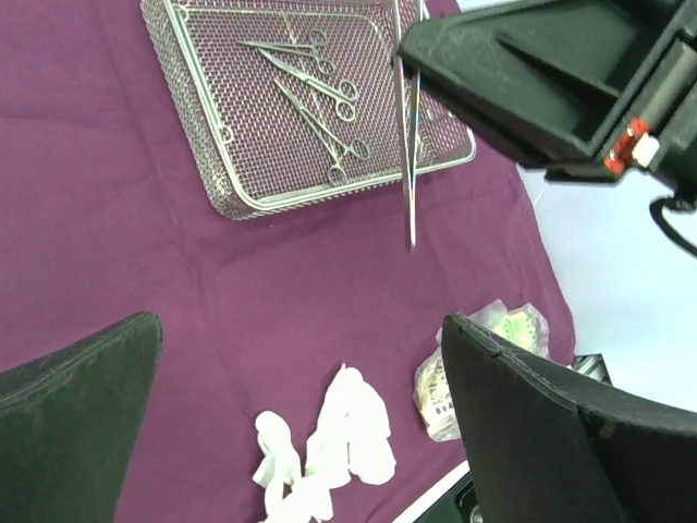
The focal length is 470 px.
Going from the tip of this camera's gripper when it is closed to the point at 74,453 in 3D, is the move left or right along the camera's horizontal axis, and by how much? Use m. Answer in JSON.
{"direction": "left", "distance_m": 0.041}

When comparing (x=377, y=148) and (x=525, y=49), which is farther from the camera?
(x=377, y=148)

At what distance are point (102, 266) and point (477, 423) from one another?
34.3cm

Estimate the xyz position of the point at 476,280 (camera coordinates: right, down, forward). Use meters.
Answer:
(0.173, 0.026, 0.653)

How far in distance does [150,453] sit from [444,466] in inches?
13.24

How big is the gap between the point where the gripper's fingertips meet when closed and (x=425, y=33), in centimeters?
11.4

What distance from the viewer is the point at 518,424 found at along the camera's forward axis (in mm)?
94

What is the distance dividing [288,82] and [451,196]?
27.1cm

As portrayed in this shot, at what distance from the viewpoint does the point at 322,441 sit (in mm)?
446

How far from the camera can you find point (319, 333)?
481 millimetres

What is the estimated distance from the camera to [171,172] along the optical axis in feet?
1.38

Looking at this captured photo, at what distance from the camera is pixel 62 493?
0.09 m

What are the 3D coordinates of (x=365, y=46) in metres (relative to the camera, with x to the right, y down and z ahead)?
(0.021, -0.278, 0.613)

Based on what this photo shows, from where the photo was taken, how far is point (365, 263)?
0.54 meters

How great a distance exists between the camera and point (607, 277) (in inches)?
30.02

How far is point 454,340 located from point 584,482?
6.5 cm

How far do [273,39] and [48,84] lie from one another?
0.25 meters

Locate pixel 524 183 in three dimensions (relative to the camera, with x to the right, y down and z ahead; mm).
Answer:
(294, -130, 813)

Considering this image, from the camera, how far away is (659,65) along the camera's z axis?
0.561 feet

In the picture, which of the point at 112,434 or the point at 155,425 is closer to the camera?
the point at 112,434

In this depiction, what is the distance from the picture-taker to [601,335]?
2.605ft

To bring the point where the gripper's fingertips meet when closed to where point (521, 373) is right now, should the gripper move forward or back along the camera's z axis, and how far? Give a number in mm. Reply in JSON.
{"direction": "back", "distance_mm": 54}

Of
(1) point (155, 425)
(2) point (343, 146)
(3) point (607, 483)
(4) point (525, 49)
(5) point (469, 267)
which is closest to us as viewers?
(3) point (607, 483)

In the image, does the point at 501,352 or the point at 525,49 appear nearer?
the point at 501,352

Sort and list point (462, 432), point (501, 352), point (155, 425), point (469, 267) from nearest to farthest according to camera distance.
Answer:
point (501, 352) < point (462, 432) < point (155, 425) < point (469, 267)

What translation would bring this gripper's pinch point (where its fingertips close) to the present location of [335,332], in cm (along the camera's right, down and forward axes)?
(0.2, 5.6, 34.6)

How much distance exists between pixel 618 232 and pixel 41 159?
749 millimetres
